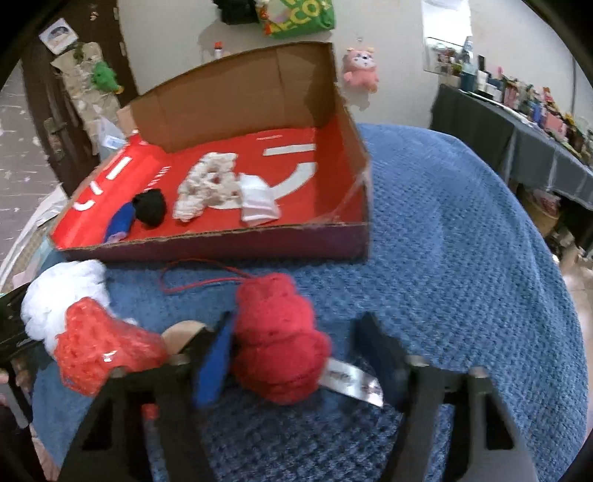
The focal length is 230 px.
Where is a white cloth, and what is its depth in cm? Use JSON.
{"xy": [260, 208], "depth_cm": 16.2}
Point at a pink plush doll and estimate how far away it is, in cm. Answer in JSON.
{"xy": [363, 74], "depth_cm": 77.4}
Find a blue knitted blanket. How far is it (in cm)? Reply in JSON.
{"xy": [460, 277], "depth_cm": 12.4}
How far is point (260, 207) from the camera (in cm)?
16.2
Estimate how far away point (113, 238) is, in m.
0.185
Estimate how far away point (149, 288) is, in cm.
15.4
